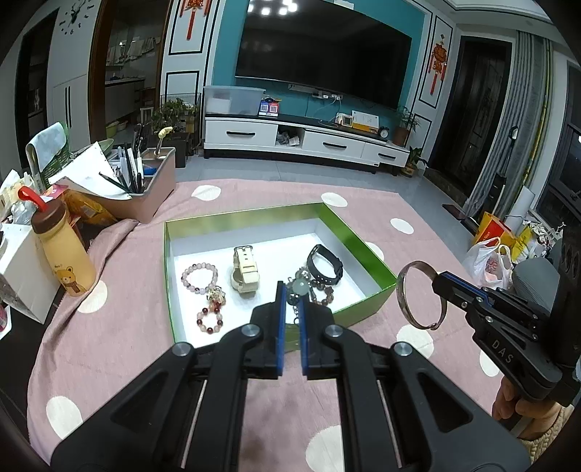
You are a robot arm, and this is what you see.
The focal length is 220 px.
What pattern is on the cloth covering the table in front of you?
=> The cloth has large white dots scattered over it.
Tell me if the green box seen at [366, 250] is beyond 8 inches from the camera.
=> Yes.
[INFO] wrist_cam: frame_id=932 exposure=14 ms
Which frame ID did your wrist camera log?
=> The logged frame ID is 932.
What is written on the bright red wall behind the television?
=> That wall is teal, not red, and no writing is visible on it.
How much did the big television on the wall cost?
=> Can't tell from the photo.
